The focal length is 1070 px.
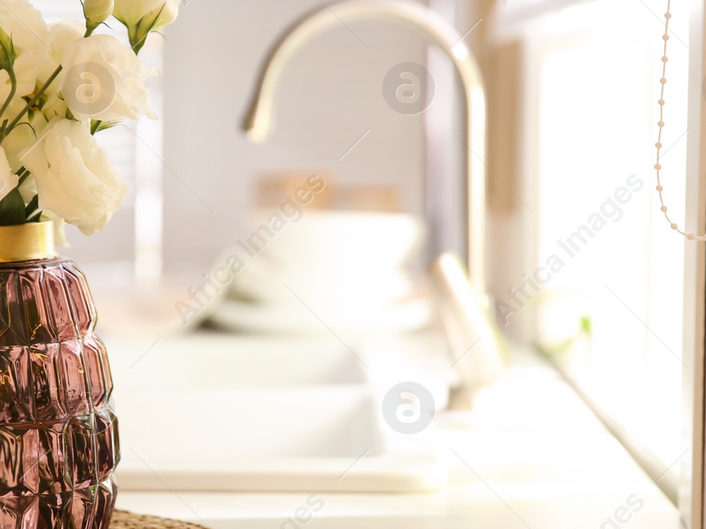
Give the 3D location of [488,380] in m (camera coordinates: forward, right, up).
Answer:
(1.18, 0.15, -0.13)

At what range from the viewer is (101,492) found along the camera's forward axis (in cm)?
70

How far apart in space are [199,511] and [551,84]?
3.82ft

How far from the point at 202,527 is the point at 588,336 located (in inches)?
34.6

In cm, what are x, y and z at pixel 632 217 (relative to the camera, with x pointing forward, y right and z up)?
(146, 37, 6)

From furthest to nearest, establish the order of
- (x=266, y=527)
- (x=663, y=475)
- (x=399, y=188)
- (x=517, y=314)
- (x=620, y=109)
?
1. (x=399, y=188)
2. (x=517, y=314)
3. (x=620, y=109)
4. (x=663, y=475)
5. (x=266, y=527)

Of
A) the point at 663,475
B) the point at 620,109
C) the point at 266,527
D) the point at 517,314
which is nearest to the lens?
the point at 266,527

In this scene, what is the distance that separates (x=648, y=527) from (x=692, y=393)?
11cm

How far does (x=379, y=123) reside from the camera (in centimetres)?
267

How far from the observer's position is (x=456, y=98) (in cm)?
246

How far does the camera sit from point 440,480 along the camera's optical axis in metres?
0.92

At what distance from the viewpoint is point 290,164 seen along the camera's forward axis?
2.67 m

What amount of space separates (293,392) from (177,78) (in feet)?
5.29

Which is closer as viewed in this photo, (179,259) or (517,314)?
(517,314)

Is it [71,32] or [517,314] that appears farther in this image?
[517,314]

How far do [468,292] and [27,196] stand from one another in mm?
616

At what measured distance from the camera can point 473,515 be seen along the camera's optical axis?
2.83 ft

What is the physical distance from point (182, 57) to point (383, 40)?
51 centimetres

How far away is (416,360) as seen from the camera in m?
1.50

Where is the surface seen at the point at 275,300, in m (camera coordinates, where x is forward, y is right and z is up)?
(1.72, -0.13, -0.06)

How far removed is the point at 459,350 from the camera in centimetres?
119

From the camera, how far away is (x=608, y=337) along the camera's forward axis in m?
1.51

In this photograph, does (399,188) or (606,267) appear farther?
(399,188)
